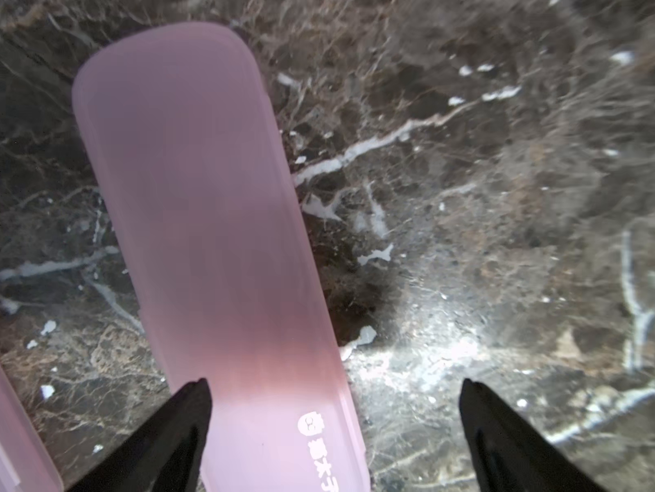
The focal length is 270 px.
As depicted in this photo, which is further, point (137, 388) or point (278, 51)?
point (137, 388)

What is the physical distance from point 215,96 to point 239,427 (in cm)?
14.6

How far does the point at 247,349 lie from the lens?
13.6 centimetres

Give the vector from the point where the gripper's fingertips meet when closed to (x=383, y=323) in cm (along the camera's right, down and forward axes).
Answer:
(2.3, -1.2, 4.0)

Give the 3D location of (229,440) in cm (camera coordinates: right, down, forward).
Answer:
(-4.8, 9.0, 14.1)

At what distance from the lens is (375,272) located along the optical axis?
0.436ft

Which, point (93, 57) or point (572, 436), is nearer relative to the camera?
point (93, 57)

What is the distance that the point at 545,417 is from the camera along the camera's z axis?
0.465 ft

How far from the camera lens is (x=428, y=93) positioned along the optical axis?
12.3 cm

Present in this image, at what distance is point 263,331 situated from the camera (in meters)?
0.135

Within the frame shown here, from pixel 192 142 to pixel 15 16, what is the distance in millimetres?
89

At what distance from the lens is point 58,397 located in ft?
0.470

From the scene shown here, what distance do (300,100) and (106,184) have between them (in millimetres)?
95

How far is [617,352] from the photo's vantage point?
137 mm

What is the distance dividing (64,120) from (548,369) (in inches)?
10.12

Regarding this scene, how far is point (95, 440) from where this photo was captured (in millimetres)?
146

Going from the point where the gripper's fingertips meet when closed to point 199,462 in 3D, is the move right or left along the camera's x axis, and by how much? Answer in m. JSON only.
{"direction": "left", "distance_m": 0.045}

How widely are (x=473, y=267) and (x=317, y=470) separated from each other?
123mm

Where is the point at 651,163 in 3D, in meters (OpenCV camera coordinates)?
(0.156, -0.037, 0.125)

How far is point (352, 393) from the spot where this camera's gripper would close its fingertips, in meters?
0.050

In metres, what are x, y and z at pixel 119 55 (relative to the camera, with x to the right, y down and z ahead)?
(-0.090, -0.078, 0.122)

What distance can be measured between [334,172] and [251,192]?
0.128 feet

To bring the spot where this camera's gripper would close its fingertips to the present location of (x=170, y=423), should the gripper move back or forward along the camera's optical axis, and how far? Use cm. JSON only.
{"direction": "back", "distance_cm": 2.0}

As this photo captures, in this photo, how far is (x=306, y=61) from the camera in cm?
12.2
